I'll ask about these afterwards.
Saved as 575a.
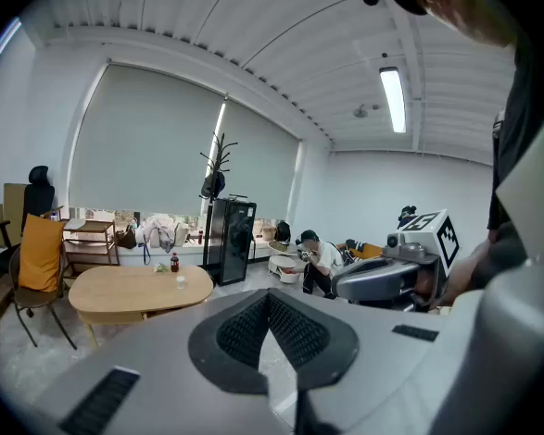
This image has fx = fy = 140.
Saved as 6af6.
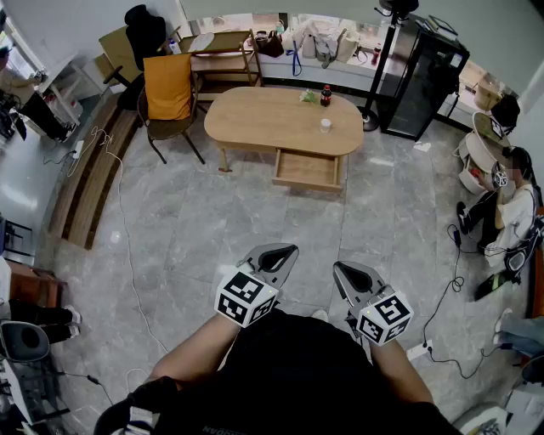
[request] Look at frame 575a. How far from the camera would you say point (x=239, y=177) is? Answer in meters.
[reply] Approximately 2.05 meters.
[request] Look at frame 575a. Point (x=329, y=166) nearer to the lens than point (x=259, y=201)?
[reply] No.
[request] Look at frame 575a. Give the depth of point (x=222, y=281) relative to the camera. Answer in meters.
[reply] Approximately 1.57 meters.
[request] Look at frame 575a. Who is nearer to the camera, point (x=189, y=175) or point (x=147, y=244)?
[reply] Point (x=147, y=244).
